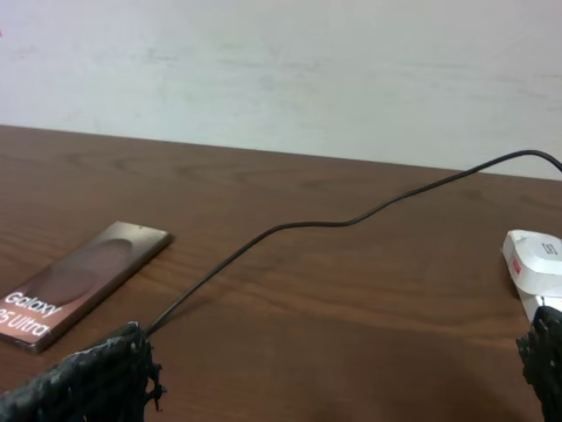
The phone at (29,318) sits 12.9 inches from the gripper's fingertips.
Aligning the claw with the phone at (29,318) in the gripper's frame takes 9.6 inches left and 5.4 inches down.
